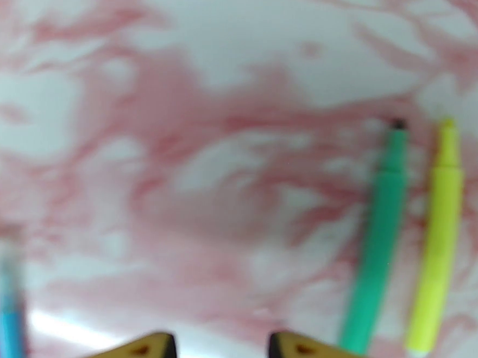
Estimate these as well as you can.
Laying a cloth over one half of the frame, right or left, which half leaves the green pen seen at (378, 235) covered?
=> right
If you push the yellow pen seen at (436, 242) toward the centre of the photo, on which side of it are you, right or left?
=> right
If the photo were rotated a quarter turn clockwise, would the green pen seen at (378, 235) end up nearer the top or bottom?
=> bottom
